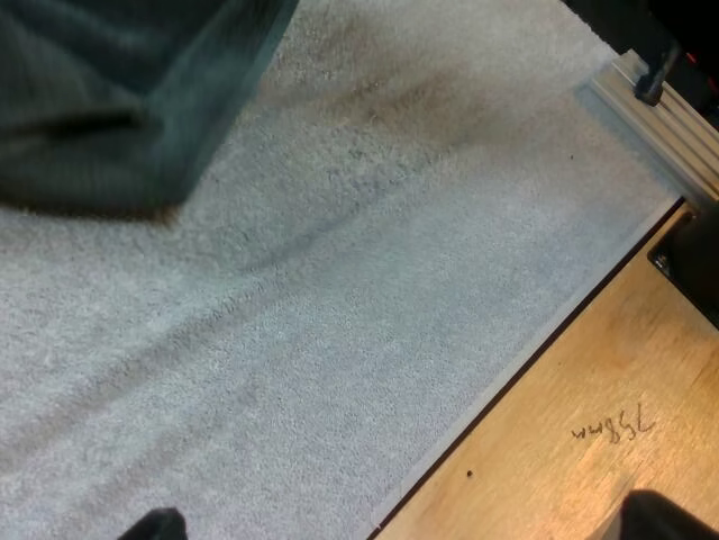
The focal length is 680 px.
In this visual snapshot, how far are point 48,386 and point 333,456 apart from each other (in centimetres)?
14.5

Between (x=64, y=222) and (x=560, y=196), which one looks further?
(x=560, y=196)

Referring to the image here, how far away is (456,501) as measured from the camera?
0.38 metres

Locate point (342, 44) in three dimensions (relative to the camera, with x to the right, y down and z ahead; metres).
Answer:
(-0.023, -0.167, 0.484)

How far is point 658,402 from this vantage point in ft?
1.48

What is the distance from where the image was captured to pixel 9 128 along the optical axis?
0.36m

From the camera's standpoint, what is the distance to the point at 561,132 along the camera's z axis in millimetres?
535

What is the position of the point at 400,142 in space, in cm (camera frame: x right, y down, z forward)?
(1.8, -9.6, 47.2)

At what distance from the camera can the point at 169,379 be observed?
35.3cm

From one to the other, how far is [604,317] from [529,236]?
0.07 meters

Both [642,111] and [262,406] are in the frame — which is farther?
[642,111]

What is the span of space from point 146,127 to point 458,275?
0.21 meters

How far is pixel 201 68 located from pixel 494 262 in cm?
22.2

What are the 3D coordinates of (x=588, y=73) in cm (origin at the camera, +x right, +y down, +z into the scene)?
(17.9, -17.4, 57.7)

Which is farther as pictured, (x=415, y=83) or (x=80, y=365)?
(x=415, y=83)

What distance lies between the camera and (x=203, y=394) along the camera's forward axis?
13.99 inches

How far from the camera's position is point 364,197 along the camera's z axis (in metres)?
0.44

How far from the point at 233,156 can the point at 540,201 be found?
0.22 metres

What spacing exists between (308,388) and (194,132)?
0.17m

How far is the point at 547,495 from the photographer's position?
0.40 m

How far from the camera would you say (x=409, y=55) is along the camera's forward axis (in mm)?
508
